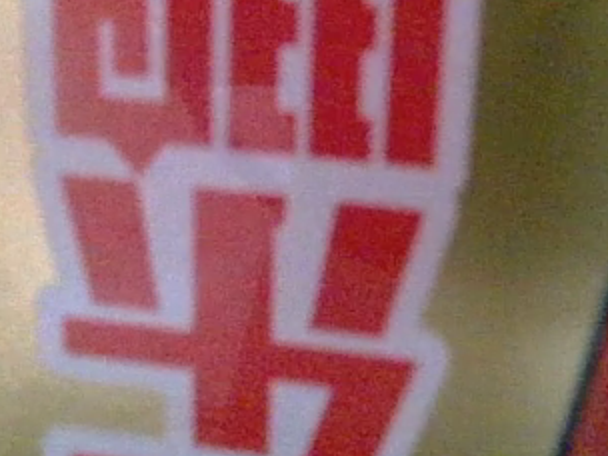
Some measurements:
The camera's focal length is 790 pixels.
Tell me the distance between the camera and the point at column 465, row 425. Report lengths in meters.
The estimated depth of the point at column 465, row 425 from the camera is 0.049 m.
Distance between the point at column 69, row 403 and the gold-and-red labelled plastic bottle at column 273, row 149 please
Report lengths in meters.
Measured point to point, the point at column 69, row 403 and the gold-and-red labelled plastic bottle at column 273, row 149 are 0.021 m apart.
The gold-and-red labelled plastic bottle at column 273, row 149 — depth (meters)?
The depth at the gold-and-red labelled plastic bottle at column 273, row 149 is 0.046 m.
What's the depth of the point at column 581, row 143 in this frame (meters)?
The point at column 581, row 143 lies at roughly 0.044 m from the camera.
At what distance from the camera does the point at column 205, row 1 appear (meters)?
The camera sees the point at column 205, row 1 at a depth of 0.044 m.
